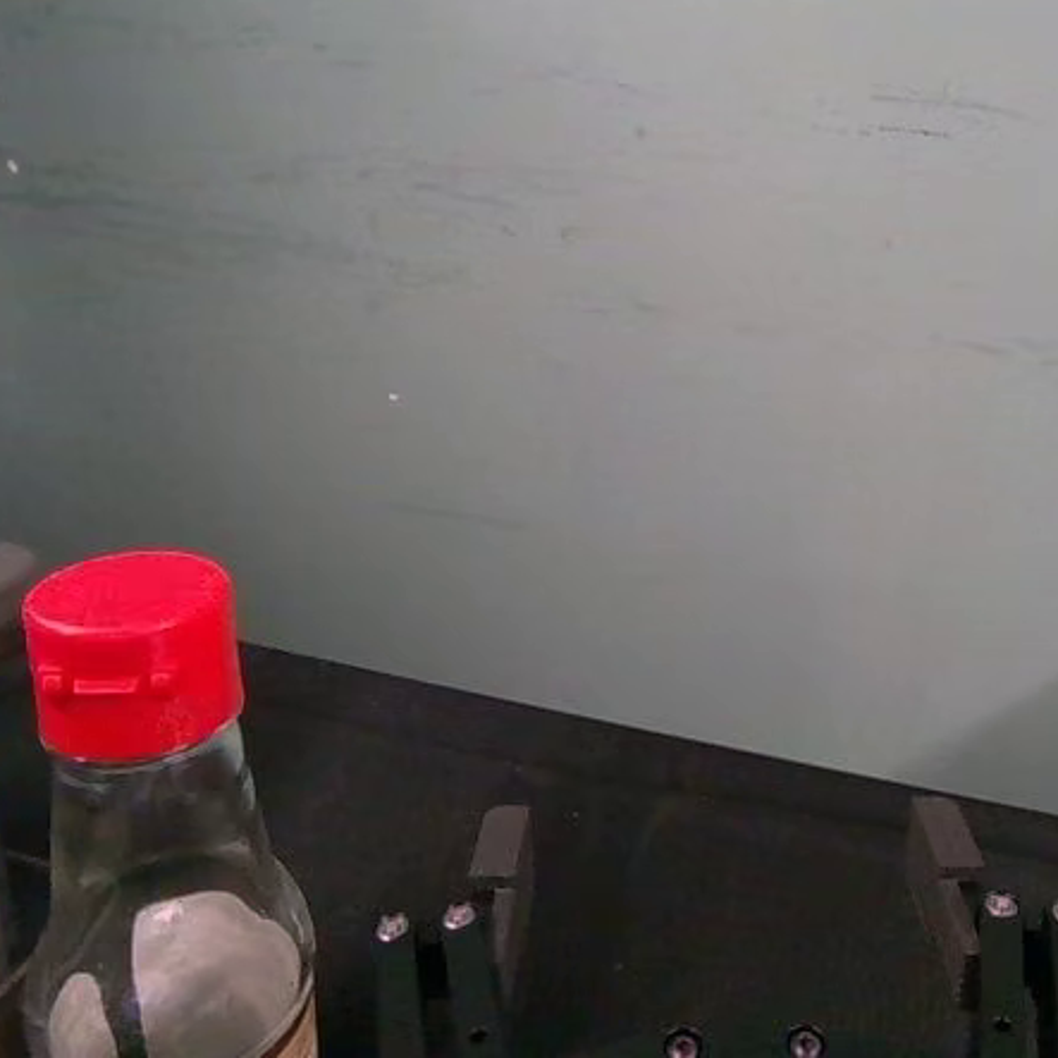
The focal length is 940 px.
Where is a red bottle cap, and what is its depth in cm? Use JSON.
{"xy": [127, 629], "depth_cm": 14.0}
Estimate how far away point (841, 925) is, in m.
0.319
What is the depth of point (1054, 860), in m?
0.356
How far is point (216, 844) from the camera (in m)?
0.161
